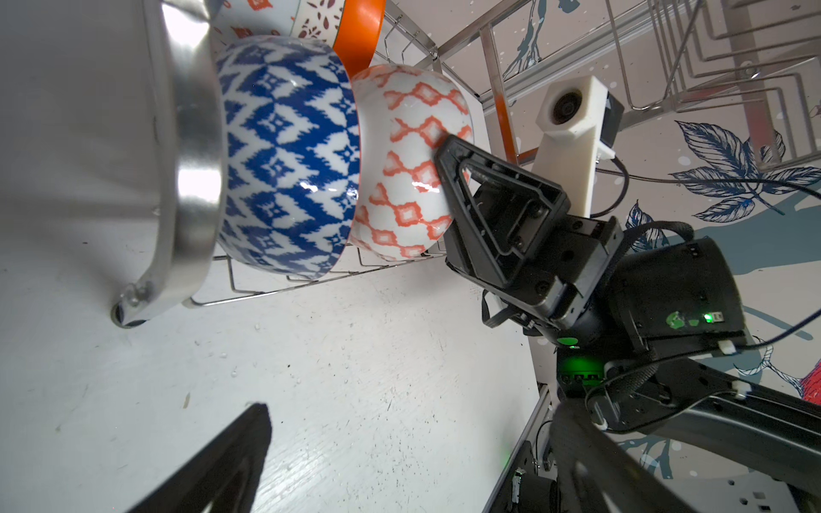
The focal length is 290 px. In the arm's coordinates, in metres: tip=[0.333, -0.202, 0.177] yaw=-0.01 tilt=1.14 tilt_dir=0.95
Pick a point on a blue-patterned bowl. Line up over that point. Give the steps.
Blue-patterned bowl: pixel (292, 122)
Spot straight below the gripper: (210, 394)
Gap right in the image ≈ -0.044 m (as if seen from straight overhead; perspective puts the point's pixel right of the landing spot)
Gap up in the image ≈ 0.093 m
Image right, in the arm's axes = (cos(yaw), sin(yaw)) = (cos(-0.01), sin(-0.01)) = (1.000, -0.010)
Image up, in the arm's axes = (-sin(yaw), cos(yaw)) = (0.010, 1.000)
Move = gap right × image right + gap up × image up = -0.044 × (1.000, -0.010) + 0.093 × (0.010, 1.000) = (-0.043, 0.093) m
New position = tip + move = (0.333, -0.202) + (-0.043, 0.093) = (0.290, -0.109) m
Distance to move = √((-0.043)² + 0.093²) = 0.102 m
Lined up to begin with (within 0.02 m)? 0.102 ≥ 0.02, so no
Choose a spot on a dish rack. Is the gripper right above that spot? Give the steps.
Dish rack: pixel (748, 73)
Spot straight below the gripper: (210, 394)
Gap right in the image ≈ 0.197 m
Gap up in the image ≈ 0.204 m
Image right, in the arm's axes = (cos(yaw), sin(yaw)) = (cos(-0.01), sin(-0.01)) = (1.000, -0.010)
Image up, in the arm's axes = (-sin(yaw), cos(yaw)) = (0.010, 1.000)
Move = gap right × image right + gap up × image up = 0.197 × (1.000, -0.010) + 0.204 × (0.010, 1.000) = (0.199, 0.202) m
New position = tip + move = (0.333, -0.202) + (0.199, 0.202) = (0.532, 0.000) m
Distance to move = √(0.199² + 0.202²) = 0.284 m
Lined up (within 0.02 m)? 0.284 ≥ 0.02, so no
